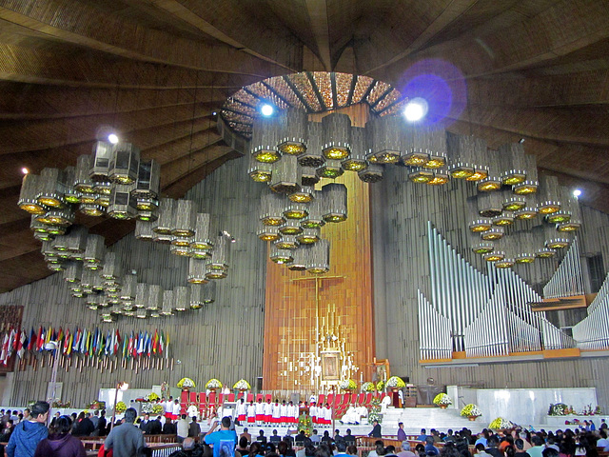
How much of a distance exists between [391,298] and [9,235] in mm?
16450

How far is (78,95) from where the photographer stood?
16.0 m

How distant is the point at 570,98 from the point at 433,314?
1071cm

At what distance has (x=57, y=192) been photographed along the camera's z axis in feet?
52.6

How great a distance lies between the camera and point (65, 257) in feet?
72.4

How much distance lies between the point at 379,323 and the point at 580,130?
11857 mm

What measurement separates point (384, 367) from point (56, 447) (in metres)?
18.3

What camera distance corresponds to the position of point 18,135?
642 inches

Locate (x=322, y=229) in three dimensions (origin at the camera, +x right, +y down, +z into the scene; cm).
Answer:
(82, 7, 2594)

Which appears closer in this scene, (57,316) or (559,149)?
(559,149)

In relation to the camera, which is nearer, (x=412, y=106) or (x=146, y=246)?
(x=412, y=106)

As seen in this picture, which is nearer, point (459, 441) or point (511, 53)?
point (459, 441)

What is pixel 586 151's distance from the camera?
17531 millimetres

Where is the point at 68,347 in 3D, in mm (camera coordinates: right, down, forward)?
(-11661, 5866, 27656)

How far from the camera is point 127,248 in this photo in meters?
29.4

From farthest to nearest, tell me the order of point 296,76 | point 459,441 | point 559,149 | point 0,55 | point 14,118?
point 296,76 > point 559,149 > point 14,118 > point 0,55 > point 459,441

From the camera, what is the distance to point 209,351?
2711cm

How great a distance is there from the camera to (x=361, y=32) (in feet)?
50.0

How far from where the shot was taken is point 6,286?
28.8 metres

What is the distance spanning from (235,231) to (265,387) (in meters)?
8.07

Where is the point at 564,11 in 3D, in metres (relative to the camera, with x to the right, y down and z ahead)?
(5.47, -4.55, 11.73)

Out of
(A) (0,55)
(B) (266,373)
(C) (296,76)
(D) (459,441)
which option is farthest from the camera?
(B) (266,373)

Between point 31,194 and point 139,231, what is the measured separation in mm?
3692
